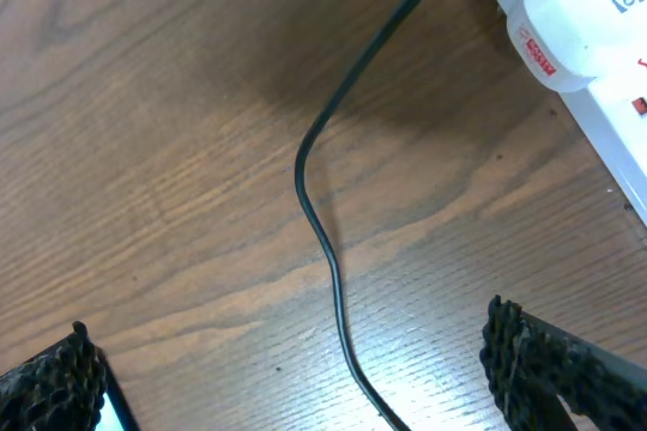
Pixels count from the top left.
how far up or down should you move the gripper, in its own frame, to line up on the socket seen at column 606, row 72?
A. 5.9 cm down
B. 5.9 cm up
B.

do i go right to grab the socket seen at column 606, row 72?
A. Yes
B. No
A.

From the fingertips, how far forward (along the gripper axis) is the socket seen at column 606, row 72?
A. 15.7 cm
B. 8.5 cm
B.

